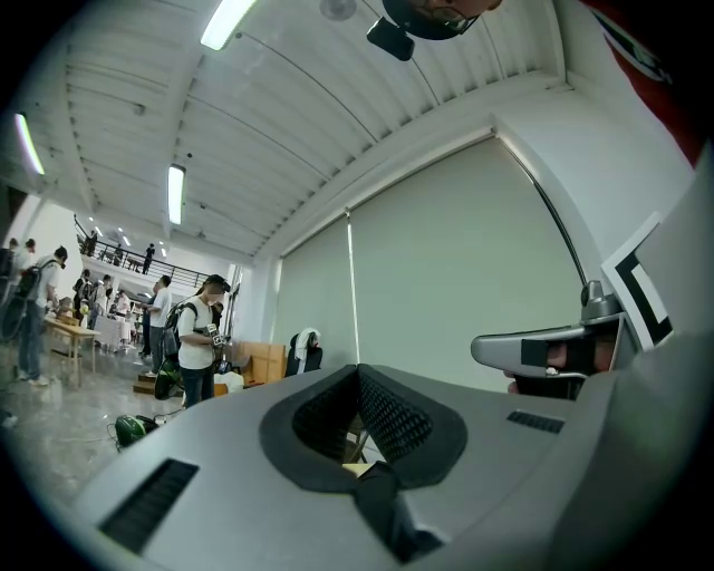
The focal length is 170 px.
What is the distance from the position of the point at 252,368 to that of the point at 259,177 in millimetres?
2734

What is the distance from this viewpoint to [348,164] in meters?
1.758

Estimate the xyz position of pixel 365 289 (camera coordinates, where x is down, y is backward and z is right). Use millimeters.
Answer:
(46, -1665, 74)

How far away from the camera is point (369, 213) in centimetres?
186.1

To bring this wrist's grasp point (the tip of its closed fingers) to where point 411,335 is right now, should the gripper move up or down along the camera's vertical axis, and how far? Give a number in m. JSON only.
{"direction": "down", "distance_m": 0.350}

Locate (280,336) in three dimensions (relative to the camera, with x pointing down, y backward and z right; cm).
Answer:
(79.8, -241.1, -119.6)

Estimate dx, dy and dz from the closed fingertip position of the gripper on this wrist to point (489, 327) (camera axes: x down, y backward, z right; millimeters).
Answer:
(231, -829, 865)

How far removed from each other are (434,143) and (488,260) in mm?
1267

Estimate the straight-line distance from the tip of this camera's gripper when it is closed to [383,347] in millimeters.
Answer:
1403

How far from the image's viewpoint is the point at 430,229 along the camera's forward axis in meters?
1.364

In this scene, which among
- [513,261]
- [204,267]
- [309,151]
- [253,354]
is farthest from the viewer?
[204,267]

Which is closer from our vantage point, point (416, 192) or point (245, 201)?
point (416, 192)

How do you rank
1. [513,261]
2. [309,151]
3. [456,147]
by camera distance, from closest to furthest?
1. [513,261]
2. [456,147]
3. [309,151]

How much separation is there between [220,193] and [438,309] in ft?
9.978

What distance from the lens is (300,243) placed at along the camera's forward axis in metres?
2.605

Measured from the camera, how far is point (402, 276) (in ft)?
4.752

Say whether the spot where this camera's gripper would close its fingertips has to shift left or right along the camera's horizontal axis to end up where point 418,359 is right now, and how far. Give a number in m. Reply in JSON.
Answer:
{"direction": "right", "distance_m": 0.462}

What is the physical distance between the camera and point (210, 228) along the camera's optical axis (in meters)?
2.357

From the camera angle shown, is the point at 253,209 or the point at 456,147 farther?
the point at 253,209

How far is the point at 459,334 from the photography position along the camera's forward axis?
1057 mm

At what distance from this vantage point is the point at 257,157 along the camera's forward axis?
1.511 metres

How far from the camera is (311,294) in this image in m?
2.185

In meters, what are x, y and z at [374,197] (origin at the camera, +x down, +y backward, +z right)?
(-1.041, -1.876, 0.195)

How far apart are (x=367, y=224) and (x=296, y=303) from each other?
1.485m

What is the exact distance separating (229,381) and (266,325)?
3.472 feet

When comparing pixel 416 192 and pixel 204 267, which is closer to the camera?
pixel 416 192

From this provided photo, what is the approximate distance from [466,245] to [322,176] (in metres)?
1.830
